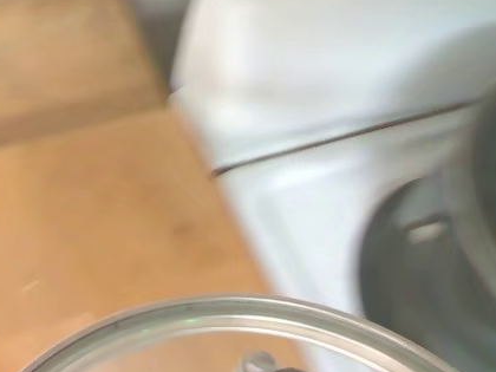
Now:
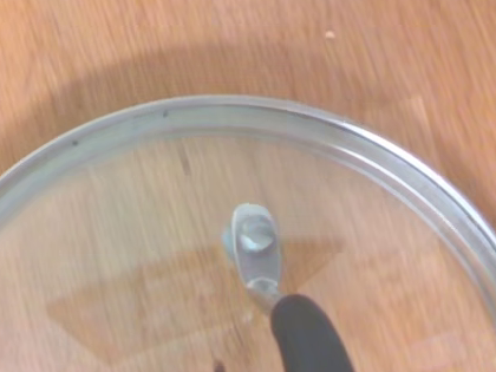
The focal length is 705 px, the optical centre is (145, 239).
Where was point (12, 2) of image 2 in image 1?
out of view
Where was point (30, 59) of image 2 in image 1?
out of view
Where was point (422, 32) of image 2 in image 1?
[87, 285]
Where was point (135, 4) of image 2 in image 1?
out of view
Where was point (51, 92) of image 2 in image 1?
out of view
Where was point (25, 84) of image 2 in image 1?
out of view
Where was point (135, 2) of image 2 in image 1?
out of view
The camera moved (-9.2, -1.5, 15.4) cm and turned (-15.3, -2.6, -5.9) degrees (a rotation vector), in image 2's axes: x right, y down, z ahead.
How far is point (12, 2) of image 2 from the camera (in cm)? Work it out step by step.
Same point in image 1: out of view, so can't triangulate
Depth ≈ 20.0 cm
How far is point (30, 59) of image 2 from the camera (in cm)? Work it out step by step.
Same point in image 1: out of view, so can't triangulate
Depth ≈ 19.8 cm
